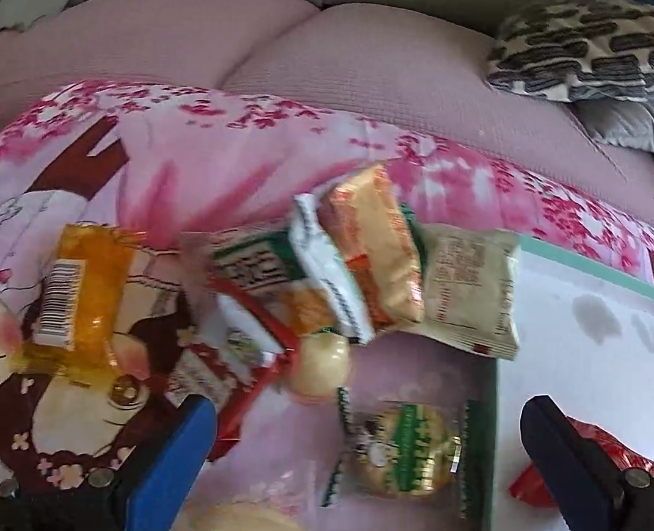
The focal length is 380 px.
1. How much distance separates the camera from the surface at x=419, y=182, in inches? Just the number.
12.0
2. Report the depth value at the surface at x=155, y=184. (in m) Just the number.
0.261
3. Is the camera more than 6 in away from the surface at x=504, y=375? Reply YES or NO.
YES
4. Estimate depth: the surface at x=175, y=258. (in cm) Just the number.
23.3
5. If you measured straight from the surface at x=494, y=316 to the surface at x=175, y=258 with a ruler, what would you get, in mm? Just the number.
197
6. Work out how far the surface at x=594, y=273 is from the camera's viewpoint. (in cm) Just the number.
24.8
